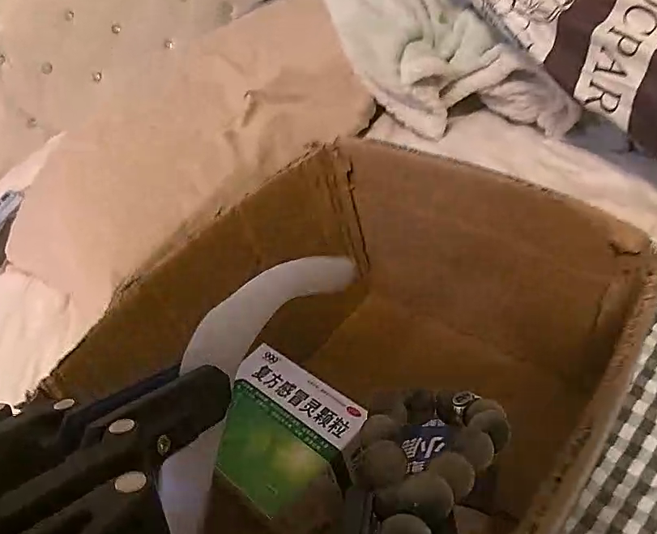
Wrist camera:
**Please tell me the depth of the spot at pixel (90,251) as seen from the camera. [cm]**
roughly 40.5 cm

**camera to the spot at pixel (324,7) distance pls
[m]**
roughly 0.628 m

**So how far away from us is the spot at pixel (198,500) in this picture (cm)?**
roughly 14.7 cm

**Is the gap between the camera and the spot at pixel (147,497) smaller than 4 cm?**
no

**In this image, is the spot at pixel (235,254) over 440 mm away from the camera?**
no

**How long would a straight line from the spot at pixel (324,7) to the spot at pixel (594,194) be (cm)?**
roughly 42.9 cm

